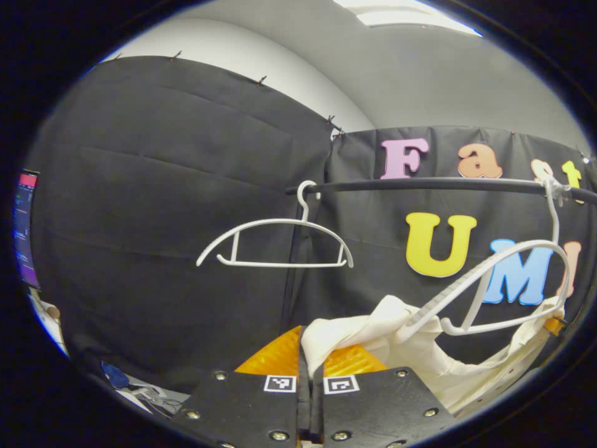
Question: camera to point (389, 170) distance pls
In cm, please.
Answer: 98.1 cm

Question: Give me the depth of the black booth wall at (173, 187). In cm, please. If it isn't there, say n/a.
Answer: 70.9 cm

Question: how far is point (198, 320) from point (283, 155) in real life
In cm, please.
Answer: 108.0 cm

